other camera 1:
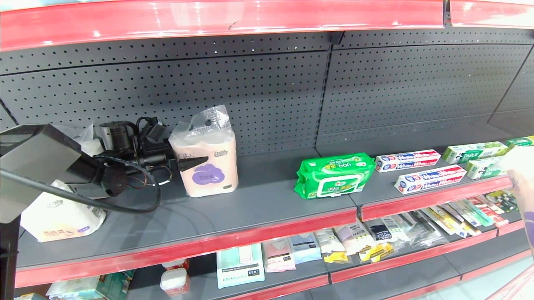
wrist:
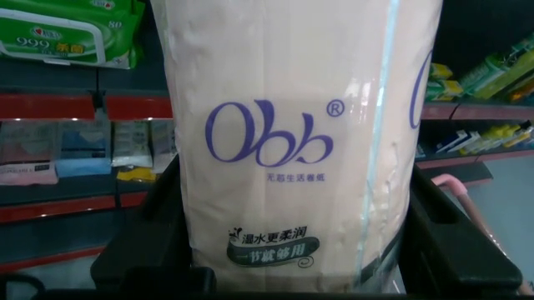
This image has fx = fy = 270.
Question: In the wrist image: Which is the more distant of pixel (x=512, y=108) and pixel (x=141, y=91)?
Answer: Pixel (x=512, y=108)

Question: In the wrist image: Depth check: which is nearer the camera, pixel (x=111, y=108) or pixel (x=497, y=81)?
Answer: Pixel (x=111, y=108)

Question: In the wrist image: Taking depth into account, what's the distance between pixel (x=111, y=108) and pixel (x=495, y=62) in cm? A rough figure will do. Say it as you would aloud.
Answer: Eighty-eight centimetres

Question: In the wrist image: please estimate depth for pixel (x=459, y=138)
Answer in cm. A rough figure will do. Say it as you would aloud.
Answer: One hundred eighteen centimetres

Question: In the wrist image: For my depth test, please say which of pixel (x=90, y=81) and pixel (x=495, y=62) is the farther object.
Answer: Pixel (x=495, y=62)

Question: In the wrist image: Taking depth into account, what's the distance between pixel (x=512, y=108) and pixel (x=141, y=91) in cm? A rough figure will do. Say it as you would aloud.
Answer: One hundred twelve centimetres

